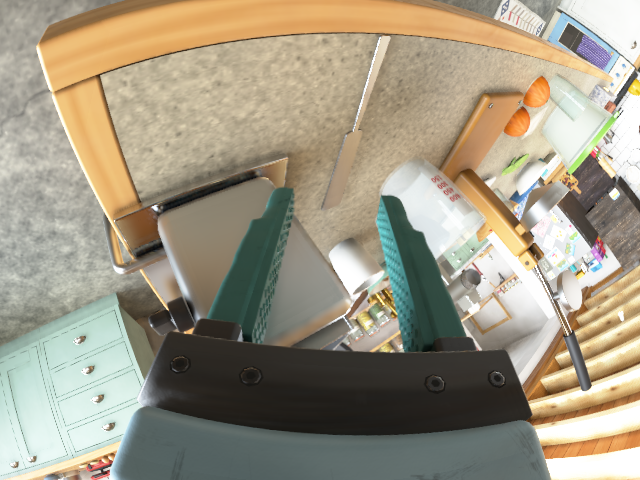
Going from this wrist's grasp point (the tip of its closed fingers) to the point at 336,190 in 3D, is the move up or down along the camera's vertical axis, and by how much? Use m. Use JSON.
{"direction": "up", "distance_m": 0.038}

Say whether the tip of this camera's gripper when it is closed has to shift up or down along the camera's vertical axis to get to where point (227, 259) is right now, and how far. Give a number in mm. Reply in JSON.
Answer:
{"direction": "down", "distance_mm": 32}

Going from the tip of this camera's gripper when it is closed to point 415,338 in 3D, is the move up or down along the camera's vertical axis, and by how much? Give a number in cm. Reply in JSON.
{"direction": "down", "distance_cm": 4.8}

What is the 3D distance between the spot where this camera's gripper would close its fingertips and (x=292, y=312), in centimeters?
7.1

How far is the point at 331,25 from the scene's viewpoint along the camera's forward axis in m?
0.174

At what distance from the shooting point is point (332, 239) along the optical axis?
0.470 m

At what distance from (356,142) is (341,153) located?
0.019 metres

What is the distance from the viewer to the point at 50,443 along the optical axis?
101.4 cm

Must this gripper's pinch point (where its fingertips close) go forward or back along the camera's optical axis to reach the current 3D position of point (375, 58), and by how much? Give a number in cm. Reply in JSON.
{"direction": "forward", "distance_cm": 5.0}

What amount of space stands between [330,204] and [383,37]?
20.9 centimetres

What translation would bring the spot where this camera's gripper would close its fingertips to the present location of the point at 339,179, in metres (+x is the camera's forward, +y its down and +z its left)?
(0.171, -0.048, -0.013)

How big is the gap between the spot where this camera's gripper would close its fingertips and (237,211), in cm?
8.7

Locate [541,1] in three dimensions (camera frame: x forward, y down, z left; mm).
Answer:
(1525, -1945, -1806)

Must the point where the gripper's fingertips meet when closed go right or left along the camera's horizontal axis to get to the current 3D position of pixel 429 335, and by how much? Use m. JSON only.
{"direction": "right", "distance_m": 0.022}

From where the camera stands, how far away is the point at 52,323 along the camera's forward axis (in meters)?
1.421

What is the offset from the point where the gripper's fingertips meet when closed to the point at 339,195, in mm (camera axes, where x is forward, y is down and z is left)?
(200, -34, -14)

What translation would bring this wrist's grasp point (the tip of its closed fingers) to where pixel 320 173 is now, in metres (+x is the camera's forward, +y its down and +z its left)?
(0.146, -0.049, 0.008)

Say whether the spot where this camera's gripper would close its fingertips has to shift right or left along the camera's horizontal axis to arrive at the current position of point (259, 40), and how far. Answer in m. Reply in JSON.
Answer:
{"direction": "left", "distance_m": 0.045}

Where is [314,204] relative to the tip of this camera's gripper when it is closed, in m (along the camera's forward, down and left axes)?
(0.189, -0.022, 0.015)

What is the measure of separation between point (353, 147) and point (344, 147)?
0.043 ft
